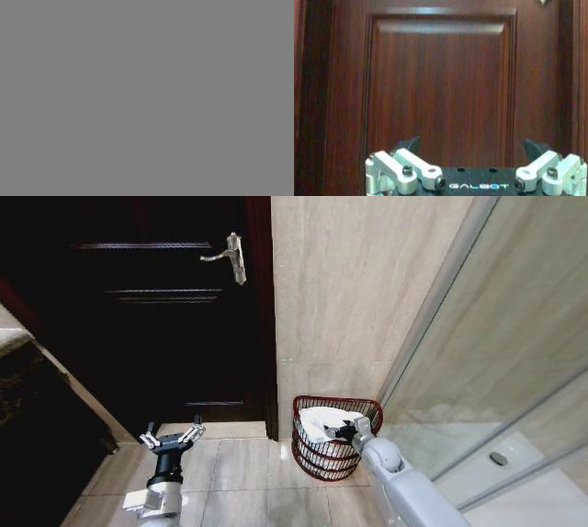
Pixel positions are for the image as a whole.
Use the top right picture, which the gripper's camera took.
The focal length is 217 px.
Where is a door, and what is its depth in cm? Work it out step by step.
Position in the image: (445, 76)
Edges: (330, 68), (557, 68)
Span in the image = 557 - 330 = 227 px
True span ≈ 65.9 cm
Depth = focal length × true span / span in the image = 217 × 65.9 / 227 = 63.0 cm
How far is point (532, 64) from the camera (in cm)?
58.0
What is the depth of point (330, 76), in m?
0.653
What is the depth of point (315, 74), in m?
0.606
